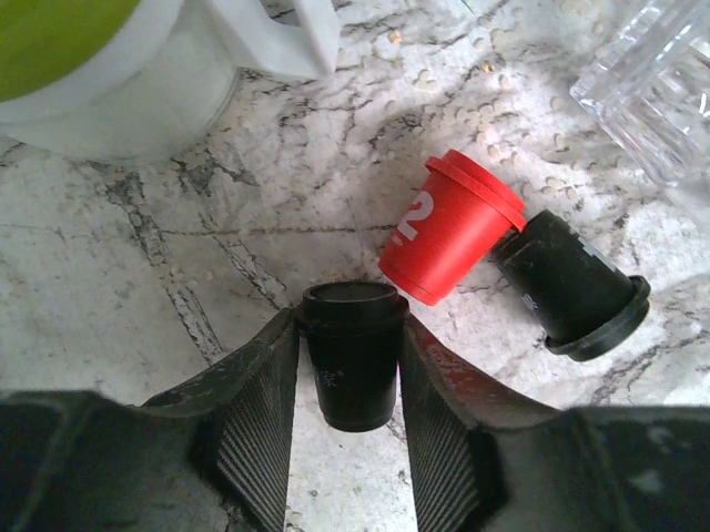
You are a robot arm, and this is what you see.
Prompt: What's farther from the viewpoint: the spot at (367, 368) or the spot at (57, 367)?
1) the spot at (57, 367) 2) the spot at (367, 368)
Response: 1

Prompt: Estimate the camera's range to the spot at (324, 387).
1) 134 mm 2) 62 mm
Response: 1

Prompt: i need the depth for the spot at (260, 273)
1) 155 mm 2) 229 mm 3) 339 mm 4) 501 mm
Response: 1

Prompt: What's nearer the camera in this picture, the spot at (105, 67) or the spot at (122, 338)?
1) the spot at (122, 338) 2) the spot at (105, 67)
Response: 2

